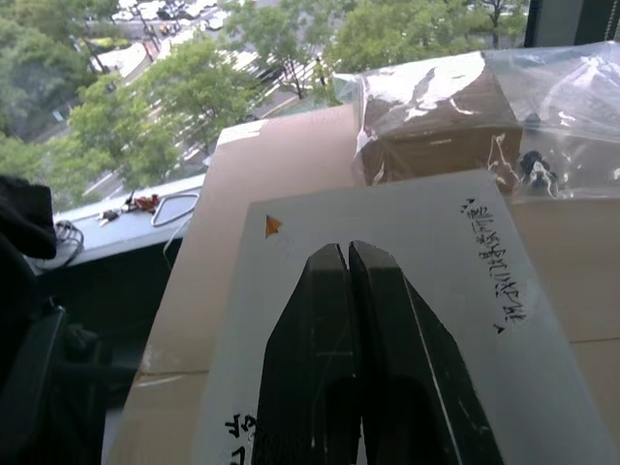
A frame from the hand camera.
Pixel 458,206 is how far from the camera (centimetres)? 14.2
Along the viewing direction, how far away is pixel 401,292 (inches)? 2.8
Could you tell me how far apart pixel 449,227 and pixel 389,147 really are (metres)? 0.249
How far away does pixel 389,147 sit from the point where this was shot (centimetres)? 36.9
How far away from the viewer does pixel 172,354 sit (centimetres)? 30.0
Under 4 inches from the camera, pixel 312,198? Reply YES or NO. NO.
